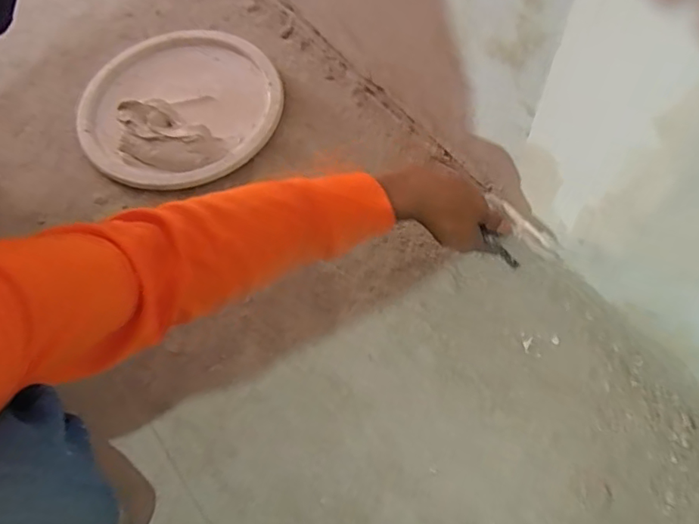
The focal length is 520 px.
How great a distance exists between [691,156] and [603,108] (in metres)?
0.084

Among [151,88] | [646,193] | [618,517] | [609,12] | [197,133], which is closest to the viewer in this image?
[609,12]

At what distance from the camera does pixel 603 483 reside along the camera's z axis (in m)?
0.548

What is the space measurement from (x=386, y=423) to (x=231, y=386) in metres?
0.184

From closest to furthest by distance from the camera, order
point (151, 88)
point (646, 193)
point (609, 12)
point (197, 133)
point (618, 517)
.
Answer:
point (609, 12) < point (646, 193) < point (618, 517) < point (197, 133) < point (151, 88)

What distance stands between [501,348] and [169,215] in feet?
1.332

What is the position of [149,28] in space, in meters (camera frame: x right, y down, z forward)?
(-0.337, -0.395, 0.882)

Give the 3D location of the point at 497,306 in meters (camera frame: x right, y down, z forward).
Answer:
(0.184, 0.055, 0.637)

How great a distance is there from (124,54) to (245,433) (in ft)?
2.061

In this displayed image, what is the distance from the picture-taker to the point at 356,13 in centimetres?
68.7

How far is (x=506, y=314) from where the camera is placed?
632mm

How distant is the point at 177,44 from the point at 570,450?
0.817 meters

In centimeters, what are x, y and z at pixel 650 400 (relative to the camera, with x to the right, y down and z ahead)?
(34.0, 15.6, 57.4)

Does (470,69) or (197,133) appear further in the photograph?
(197,133)

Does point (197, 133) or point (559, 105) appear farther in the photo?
point (197, 133)

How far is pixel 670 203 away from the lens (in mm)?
442

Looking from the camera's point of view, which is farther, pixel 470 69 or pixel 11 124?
pixel 11 124

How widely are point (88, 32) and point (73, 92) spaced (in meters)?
0.147

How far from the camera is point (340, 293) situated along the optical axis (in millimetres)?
651

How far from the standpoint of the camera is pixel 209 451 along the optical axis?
0.573 meters

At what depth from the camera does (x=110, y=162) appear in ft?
2.447

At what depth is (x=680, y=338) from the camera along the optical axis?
52.3cm

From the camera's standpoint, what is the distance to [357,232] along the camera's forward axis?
46.7 cm
